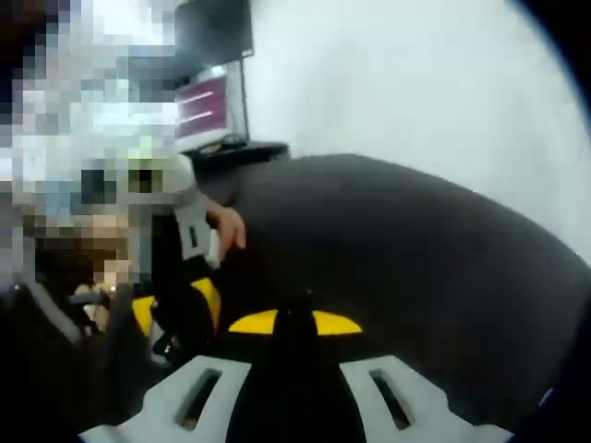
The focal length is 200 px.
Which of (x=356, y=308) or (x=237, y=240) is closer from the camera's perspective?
(x=356, y=308)

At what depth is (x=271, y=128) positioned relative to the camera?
148.1 cm

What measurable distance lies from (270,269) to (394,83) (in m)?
0.628

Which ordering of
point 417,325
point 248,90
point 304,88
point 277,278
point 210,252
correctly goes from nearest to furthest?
point 417,325
point 210,252
point 277,278
point 304,88
point 248,90

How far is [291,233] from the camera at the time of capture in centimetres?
22.6

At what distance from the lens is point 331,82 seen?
2.233 feet

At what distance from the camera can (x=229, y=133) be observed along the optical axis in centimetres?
57.4

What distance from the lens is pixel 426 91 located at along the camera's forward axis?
0.351 meters

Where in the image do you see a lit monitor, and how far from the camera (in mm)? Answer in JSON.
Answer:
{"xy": [206, 110], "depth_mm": 556}

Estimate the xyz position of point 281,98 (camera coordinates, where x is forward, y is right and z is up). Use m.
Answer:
(1.153, -0.106, 0.862)

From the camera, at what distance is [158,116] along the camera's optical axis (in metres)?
0.581

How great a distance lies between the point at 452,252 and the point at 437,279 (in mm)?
56

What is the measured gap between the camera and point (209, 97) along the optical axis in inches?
21.21

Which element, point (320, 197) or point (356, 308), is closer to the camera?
point (356, 308)

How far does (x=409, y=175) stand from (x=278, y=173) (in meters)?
0.344

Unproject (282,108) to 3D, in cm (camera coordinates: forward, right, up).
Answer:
(119.2, -10.0, 79.6)

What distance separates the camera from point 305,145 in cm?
108.6

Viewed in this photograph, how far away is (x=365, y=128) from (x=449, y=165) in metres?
0.354
